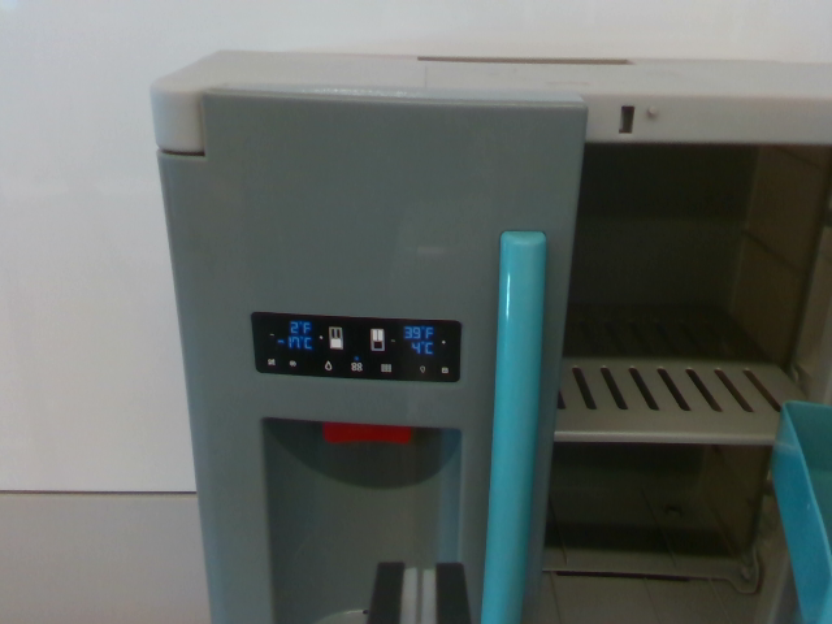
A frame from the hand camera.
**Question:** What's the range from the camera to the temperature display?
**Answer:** approx. 0.333 meters

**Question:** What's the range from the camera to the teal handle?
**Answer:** approx. 0.323 meters

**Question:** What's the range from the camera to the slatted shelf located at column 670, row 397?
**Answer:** approx. 0.450 meters

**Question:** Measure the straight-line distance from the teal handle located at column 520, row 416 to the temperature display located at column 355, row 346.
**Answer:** approx. 0.074 meters

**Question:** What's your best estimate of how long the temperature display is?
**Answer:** approx. 0.087 meters

